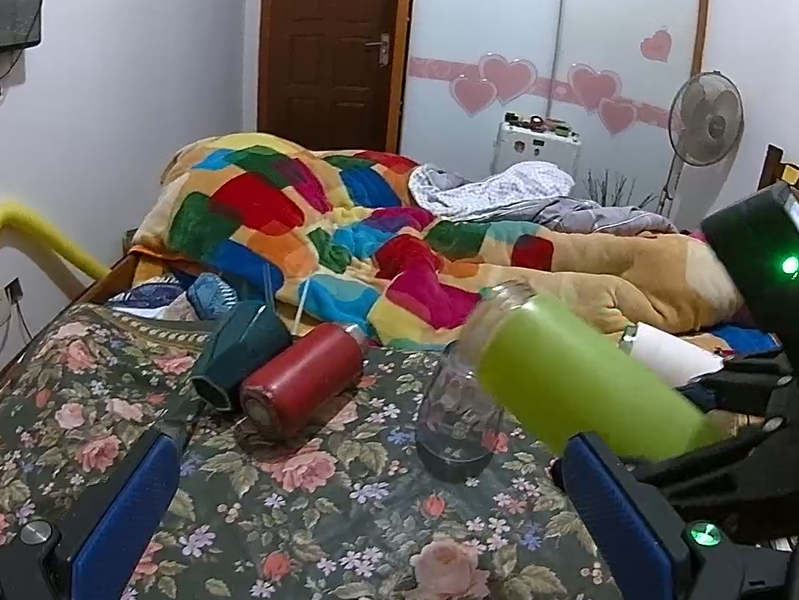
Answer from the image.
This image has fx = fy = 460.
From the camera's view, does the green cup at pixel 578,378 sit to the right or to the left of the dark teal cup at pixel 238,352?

right

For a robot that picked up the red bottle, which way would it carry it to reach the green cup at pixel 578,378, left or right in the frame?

right

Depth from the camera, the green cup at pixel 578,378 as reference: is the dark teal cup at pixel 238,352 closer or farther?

farther

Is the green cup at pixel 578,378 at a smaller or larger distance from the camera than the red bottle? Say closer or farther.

closer

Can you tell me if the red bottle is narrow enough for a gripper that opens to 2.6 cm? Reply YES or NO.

NO.

